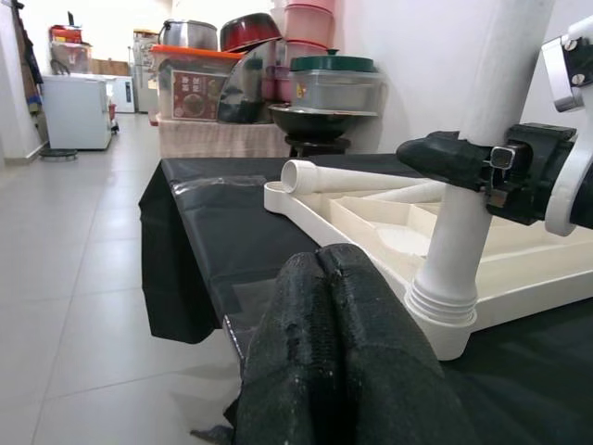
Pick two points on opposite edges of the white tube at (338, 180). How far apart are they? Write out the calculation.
Physical span ~ 20.6 cm
Endpoints: (280, 175), (405, 186)
Span in pixels = sqrt((405 - 280)**2 + (186 - 175)**2) = 125 px
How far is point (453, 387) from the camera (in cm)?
27.8
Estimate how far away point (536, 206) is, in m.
0.23
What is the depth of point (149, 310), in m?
0.99
